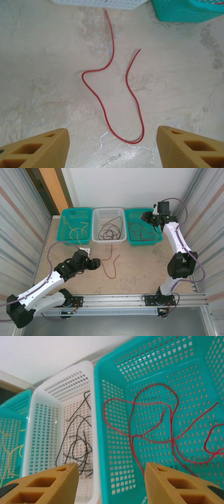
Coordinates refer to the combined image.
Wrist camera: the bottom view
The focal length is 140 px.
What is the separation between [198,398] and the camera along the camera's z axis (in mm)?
292

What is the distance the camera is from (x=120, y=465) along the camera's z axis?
0.965ft

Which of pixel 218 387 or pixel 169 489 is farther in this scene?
pixel 218 387

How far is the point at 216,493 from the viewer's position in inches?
2.29

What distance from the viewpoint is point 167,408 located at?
322 millimetres

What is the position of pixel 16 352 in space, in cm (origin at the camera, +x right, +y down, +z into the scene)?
(-30.5, -21.6, 44.0)

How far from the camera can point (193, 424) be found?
0.286 meters

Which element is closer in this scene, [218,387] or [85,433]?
[218,387]

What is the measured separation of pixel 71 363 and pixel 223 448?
50.8cm

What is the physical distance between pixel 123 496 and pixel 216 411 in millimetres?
249

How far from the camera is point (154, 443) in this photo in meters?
0.319

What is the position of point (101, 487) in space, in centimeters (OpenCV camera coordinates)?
(-1.7, 12.6, 25.1)

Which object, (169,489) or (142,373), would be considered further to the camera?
(142,373)

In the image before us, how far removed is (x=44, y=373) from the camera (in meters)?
0.558

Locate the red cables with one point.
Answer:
[130,427]

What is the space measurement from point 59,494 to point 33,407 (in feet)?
1.513

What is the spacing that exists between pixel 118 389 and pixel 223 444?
25.8 cm

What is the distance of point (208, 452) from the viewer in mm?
260
